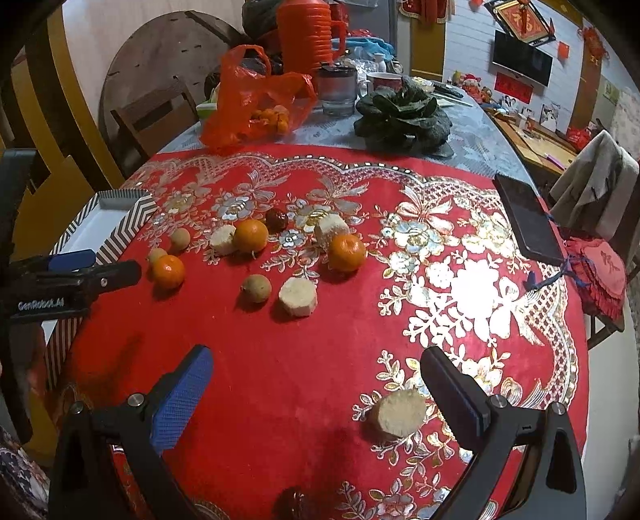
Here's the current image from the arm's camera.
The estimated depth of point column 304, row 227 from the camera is 0.26 m.
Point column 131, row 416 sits 0.05 m from the camera.
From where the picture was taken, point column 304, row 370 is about 0.17 m away.
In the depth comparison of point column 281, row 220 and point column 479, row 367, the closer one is point column 479, row 367.
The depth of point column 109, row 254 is 0.25 m.
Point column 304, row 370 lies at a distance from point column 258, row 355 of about 0.04 m.
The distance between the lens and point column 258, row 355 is 0.18 m.
